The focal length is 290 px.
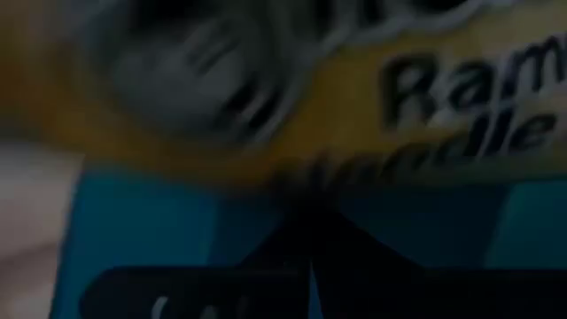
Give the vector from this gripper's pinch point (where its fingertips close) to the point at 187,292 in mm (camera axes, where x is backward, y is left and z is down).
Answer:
(75, 22, -3)

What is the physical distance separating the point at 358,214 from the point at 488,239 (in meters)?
0.048

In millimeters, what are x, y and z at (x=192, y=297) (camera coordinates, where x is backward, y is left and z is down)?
(-35, 11, 16)

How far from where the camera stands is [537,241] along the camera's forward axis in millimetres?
103

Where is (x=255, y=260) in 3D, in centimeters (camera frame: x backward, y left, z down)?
(-6.1, 0.6, 2.1)

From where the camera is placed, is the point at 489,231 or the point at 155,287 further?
the point at 489,231

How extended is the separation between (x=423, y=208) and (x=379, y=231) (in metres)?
0.018

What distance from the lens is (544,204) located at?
0.101m

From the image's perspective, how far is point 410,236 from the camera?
0.106m

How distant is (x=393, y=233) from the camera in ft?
0.349

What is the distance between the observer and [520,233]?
0.103m

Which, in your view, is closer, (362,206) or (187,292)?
(187,292)

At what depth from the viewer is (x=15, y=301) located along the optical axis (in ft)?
0.441

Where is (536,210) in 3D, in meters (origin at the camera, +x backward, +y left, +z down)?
(-0.101, -0.090, 0.017)

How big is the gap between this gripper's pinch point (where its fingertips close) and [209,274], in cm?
7.8

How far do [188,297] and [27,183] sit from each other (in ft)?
0.450

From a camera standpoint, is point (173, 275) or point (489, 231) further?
point (489, 231)

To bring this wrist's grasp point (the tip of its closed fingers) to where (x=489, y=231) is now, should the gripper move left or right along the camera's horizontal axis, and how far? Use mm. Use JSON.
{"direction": "right", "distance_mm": 64}

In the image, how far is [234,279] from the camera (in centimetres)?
3.4

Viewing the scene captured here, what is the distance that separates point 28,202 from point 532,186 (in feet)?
0.669

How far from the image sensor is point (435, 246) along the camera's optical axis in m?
0.106

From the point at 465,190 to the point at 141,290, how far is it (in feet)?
0.350

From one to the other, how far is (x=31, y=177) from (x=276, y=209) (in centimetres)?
11.1

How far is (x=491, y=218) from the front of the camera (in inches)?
4.05
